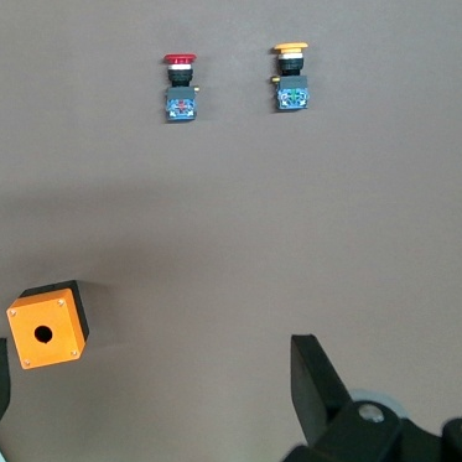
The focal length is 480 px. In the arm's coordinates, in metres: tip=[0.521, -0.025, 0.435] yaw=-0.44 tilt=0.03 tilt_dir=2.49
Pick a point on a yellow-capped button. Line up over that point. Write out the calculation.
Yellow-capped button: at (289, 79)
Where the gripper would land: (180, 179)
Error right in the picture ≈ 0.129 m
Error up in the picture ≈ 0.120 m
Picture right, in the arm's axes = (cos(yaw), sin(yaw)) = (cos(-0.44), sin(-0.44)) = (0.905, -0.426)
Picture up, in the arm's axes = (-sin(yaw), cos(yaw)) = (0.426, 0.905)
Move = error right · picture right + error up · picture up = 0.129 · (0.905, -0.426) + 0.120 · (0.426, 0.905) = (0.168, 0.054) m
New position = tip + move = (0.521, -0.025) + (0.168, 0.054) = (0.689, 0.029) m
Length of the move = √(0.168² + 0.054²) = 0.176 m
Lined up before moving (within 0.02 m)? 0.176 ≥ 0.02, so no
